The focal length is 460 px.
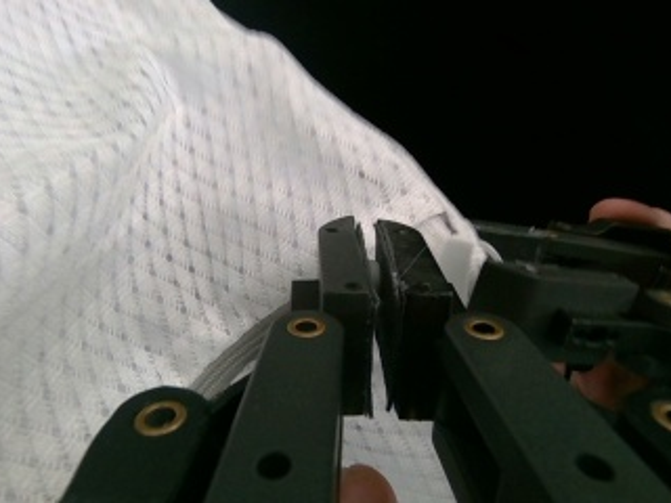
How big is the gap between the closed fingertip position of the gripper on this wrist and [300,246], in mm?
20

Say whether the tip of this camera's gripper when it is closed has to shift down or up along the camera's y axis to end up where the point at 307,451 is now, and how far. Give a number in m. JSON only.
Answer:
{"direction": "down", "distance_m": 0.020}

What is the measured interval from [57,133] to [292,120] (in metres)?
0.065

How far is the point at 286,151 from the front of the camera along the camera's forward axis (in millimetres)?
130

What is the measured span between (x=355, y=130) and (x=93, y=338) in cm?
8.8

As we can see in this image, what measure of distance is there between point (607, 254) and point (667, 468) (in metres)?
0.116

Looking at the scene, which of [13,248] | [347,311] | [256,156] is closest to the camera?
[347,311]

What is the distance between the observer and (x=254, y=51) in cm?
13.7

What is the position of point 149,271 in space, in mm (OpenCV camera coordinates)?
(-45, 5, 110)

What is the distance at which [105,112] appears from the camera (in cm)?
12.9

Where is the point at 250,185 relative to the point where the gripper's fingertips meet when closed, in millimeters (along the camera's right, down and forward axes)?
(-30, -21, 16)

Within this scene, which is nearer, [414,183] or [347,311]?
[347,311]

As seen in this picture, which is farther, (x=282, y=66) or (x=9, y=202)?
(x=282, y=66)

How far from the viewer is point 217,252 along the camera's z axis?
12.0 centimetres

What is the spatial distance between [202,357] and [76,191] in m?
0.054

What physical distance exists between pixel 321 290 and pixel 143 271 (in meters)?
0.053

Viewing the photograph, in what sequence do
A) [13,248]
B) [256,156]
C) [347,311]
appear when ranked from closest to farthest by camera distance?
[347,311], [13,248], [256,156]

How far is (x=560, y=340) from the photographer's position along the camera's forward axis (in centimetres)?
11.1

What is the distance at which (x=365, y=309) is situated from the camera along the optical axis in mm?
78

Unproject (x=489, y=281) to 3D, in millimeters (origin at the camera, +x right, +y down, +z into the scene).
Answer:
(37, 7, 110)

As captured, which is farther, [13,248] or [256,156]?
[256,156]

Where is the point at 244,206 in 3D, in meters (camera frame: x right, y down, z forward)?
(-0.025, -0.013, 0.126)

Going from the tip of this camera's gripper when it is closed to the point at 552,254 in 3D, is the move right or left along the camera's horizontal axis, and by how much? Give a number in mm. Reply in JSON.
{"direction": "right", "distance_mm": 65}

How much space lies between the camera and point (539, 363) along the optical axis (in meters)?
0.062

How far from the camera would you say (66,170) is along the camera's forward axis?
0.372 ft

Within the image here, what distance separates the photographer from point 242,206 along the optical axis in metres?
0.126
